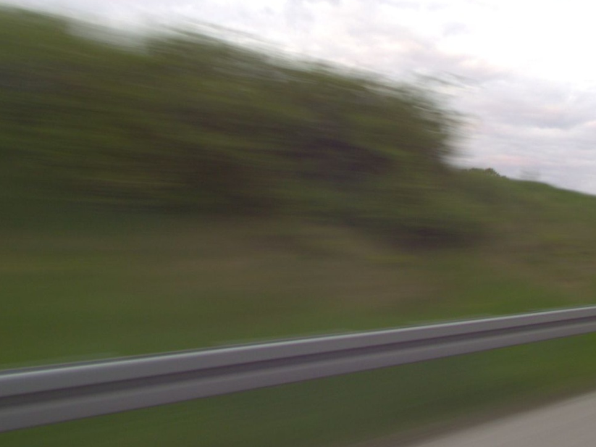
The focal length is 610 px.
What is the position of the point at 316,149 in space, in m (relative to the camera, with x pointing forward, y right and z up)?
(13.20, 0.42, 1.53)

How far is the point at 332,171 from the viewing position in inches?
532

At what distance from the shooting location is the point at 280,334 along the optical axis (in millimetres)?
6830

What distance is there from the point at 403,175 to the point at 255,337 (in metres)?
7.42

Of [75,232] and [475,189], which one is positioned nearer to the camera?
[75,232]

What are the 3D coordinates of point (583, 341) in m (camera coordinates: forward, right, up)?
(7.63, 3.73, -1.48)

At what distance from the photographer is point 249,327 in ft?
25.8

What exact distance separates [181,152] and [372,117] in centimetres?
475

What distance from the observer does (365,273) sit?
10.8m

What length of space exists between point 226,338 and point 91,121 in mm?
4812

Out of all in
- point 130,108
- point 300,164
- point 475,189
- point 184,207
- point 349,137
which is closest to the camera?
point 130,108

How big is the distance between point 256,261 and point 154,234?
1606 mm

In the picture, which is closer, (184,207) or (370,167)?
(184,207)

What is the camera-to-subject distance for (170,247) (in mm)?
9477

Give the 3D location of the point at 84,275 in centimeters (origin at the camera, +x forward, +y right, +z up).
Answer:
(818, -270, -65)

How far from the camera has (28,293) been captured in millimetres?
7546

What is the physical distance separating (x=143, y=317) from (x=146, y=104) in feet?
13.2

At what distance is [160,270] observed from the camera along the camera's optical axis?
8.61 meters

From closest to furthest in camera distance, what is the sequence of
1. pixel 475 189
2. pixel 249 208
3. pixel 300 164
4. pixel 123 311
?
1. pixel 123 311
2. pixel 249 208
3. pixel 300 164
4. pixel 475 189

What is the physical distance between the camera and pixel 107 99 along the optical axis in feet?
34.3

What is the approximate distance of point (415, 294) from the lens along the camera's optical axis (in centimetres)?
1034

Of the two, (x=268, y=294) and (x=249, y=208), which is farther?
(x=249, y=208)

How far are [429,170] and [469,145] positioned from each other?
1220mm
